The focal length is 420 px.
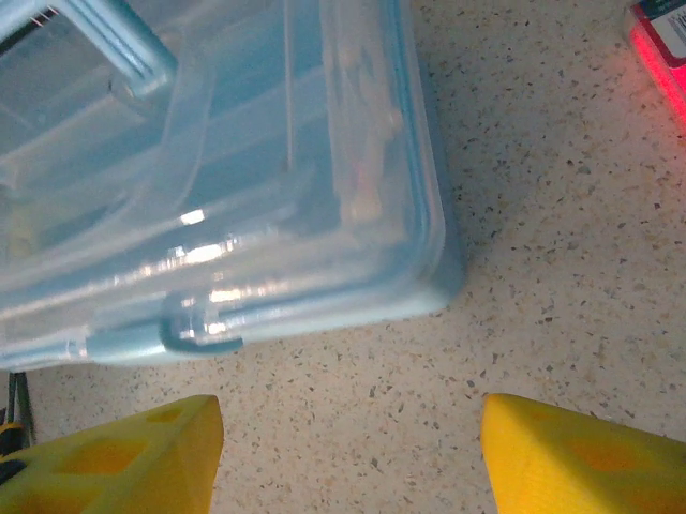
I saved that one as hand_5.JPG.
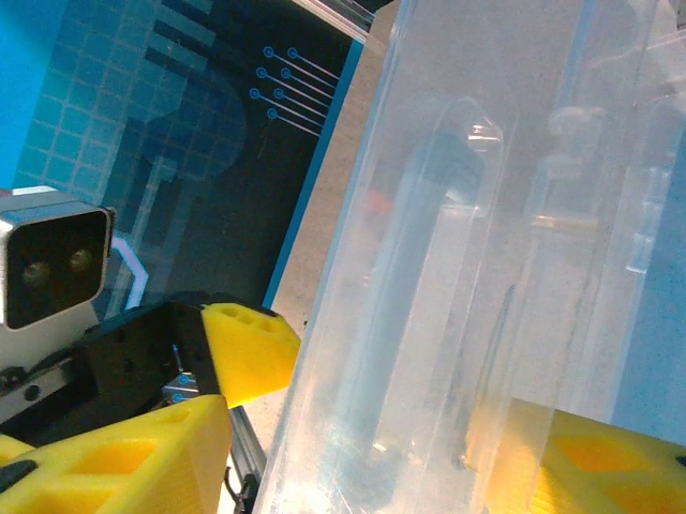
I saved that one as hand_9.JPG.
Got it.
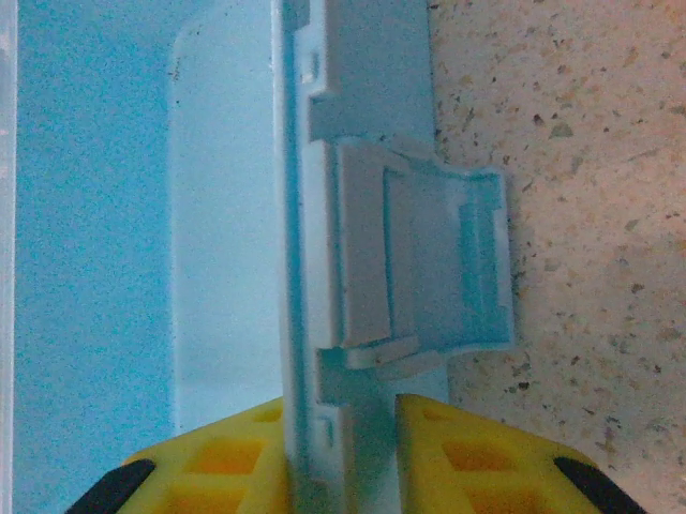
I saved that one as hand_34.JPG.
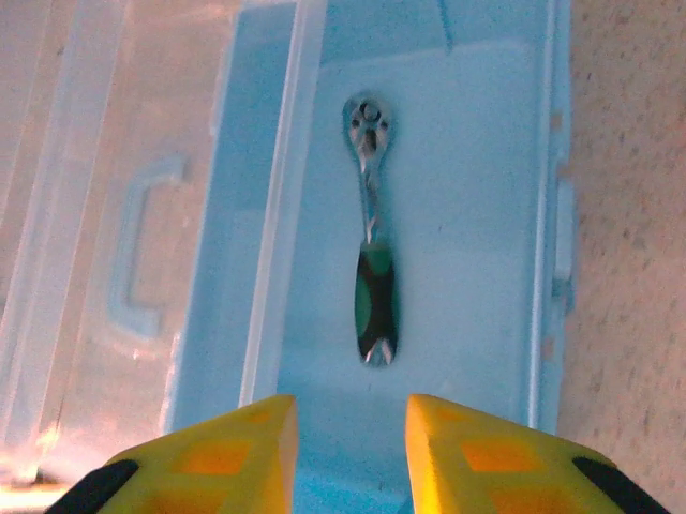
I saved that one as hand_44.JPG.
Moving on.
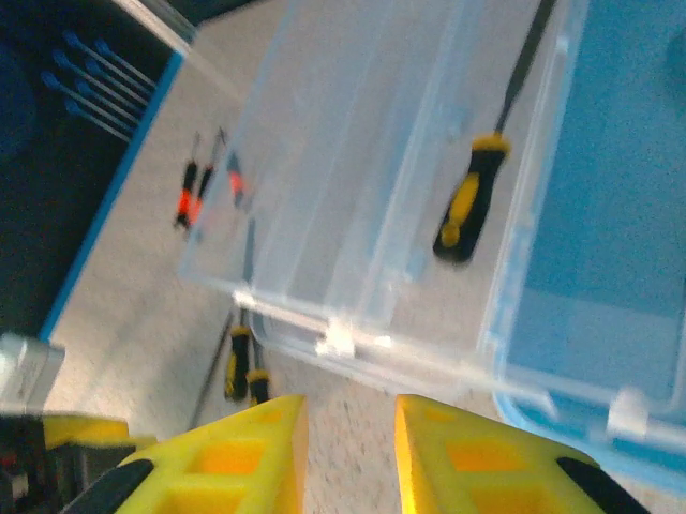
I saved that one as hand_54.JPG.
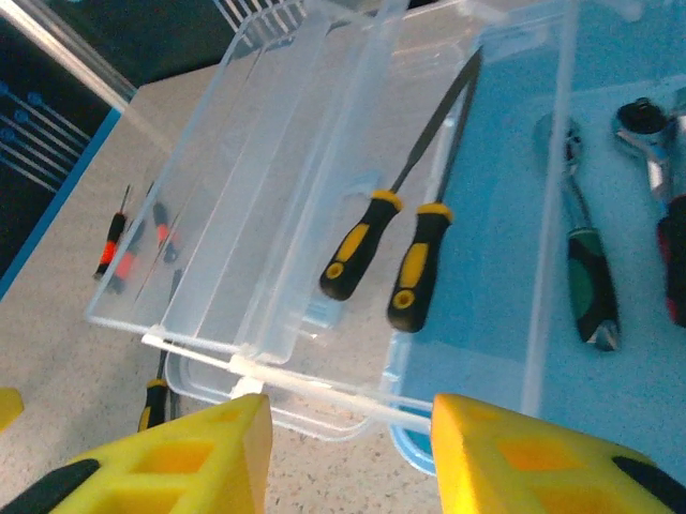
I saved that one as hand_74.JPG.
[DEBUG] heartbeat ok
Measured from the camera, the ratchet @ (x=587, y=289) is 21 centimeters away.
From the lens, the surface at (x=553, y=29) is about 24 centimeters away.
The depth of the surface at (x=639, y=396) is 19 centimeters.
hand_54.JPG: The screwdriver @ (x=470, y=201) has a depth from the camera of 18 centimeters.
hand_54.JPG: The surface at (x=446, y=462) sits 6 centimeters from the camera.
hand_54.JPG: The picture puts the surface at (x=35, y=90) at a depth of 61 centimeters.
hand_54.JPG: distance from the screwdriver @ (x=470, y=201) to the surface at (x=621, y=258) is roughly 10 centimeters
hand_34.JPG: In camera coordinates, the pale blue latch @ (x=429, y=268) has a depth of 9 centimeters.
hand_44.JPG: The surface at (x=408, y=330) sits 22 centimeters from the camera.
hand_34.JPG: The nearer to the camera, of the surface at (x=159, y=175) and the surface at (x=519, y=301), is the surface at (x=519, y=301).
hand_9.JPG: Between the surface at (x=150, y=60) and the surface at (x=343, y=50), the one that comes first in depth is the surface at (x=150, y=60).
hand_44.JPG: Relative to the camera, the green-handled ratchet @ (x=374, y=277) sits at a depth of 22 centimeters.
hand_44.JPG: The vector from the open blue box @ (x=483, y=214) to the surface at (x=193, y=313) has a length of 16 centimeters.
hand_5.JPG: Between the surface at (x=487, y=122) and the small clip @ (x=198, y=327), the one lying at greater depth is the surface at (x=487, y=122).
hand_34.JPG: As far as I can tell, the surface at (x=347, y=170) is 7 centimeters from the camera.
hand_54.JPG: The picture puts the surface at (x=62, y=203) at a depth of 66 centimeters.
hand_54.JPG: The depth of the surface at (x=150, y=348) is 44 centimeters.
